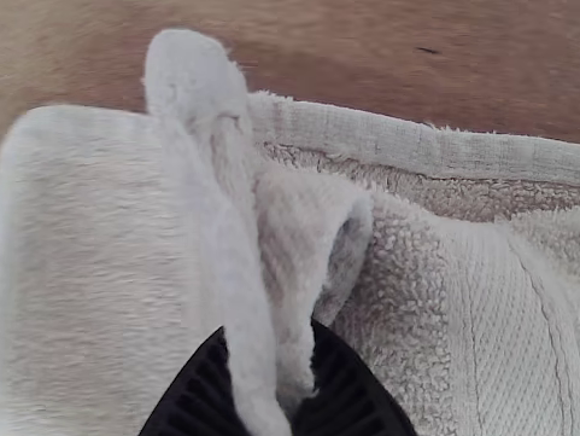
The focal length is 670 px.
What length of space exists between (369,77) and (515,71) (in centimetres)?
4.6

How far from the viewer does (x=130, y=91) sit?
0.192m

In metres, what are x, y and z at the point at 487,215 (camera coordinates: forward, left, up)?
(0.172, -0.053, 0.001)

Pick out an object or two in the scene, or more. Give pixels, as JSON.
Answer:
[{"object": "flat woven band", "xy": [519, 353]}, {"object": "straight hem", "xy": [410, 144]}]

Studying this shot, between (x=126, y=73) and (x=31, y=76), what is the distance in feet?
0.106

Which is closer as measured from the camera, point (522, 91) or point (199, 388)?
point (199, 388)

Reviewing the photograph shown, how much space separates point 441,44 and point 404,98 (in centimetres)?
2.1

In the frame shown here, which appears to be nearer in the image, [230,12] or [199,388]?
[199,388]

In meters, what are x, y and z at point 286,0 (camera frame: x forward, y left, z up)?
(0.190, 0.001, 0.065)

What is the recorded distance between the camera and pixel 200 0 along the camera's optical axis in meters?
0.191

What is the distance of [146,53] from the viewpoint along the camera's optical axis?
19.1cm

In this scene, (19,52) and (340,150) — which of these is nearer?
(340,150)

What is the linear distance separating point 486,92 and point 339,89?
44mm

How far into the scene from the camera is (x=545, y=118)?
18.8 centimetres

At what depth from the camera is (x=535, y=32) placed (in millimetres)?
188

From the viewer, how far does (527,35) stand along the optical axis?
188 mm

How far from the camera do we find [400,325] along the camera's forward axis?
0.159m

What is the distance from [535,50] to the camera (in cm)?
18.8
